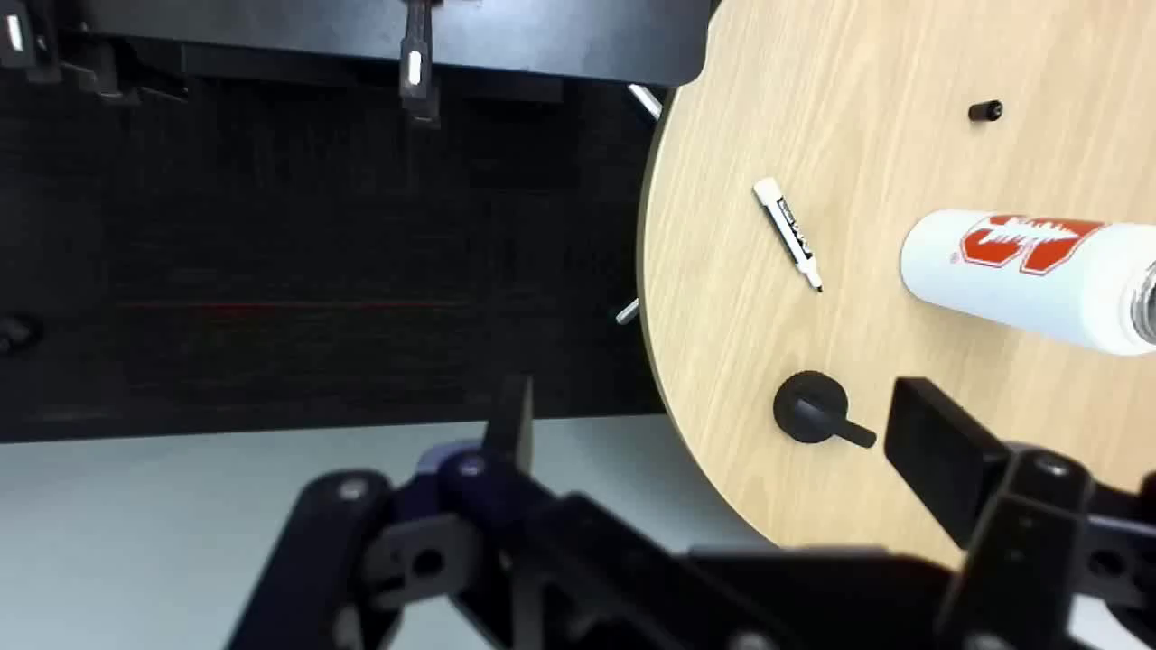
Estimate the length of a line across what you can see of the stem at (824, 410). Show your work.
True size ≈ 6.1 cm
Opposite edges: (823, 441), (827, 376)
Size in the image = √((827 - 823)² + (441 - 376)²) = 65 px
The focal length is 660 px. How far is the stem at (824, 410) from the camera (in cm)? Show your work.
Distance = focal length · true size / size in the image = 660 · 6.1 / 65 = 61.9 cm
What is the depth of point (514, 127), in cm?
124.1
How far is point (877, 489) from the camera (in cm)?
68.7
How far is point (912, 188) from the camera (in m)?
0.620
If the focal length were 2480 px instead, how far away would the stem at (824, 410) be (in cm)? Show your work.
Distance = focal length · true size / size in the image = 2480 · 6.1 / 65 = 232.7 cm
